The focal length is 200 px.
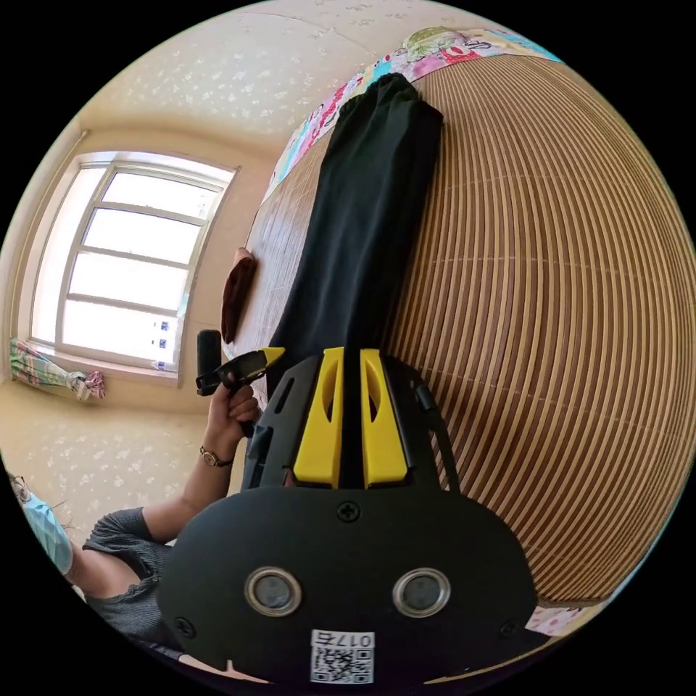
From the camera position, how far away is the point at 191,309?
4.248 ft

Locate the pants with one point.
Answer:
[370,217]

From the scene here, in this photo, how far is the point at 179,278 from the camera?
1.248 m

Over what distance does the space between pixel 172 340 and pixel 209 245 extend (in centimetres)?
83.7

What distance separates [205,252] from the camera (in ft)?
3.993

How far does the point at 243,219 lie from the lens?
1.273m

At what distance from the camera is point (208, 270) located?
1.278 meters

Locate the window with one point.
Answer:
(123, 261)

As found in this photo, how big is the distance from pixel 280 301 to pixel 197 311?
53.46 inches

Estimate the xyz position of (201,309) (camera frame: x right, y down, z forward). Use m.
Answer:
(-1.176, -0.365, 1.341)

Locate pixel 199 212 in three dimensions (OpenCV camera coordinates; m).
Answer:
(-1.270, -1.208, 1.175)

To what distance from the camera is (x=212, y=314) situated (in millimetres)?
1395

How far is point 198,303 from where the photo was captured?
1310mm

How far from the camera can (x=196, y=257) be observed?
122.9 centimetres

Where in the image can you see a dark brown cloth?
(238, 290)
